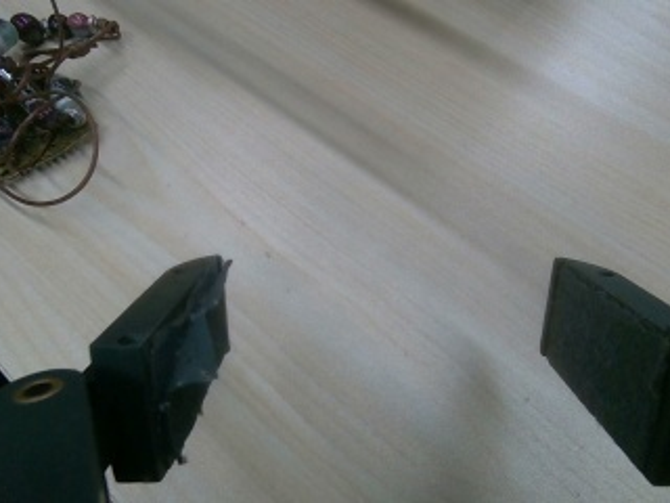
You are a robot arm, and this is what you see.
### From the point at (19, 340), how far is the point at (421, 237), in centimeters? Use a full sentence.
In the real scene, the point at (19, 340) and the point at (421, 237) are separated by 11.6 cm, point to point.

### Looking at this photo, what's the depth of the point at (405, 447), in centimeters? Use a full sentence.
From the viewpoint of this photo, the point at (405, 447) is 11.4 cm away.

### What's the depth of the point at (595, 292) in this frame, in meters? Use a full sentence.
From the lens, the point at (595, 292) is about 0.079 m away.

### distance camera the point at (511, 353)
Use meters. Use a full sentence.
The range from the camera to the point at (511, 353) is 0.124 m.

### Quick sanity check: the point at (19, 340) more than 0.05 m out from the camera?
Yep

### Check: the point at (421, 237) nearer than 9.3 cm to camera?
Nope

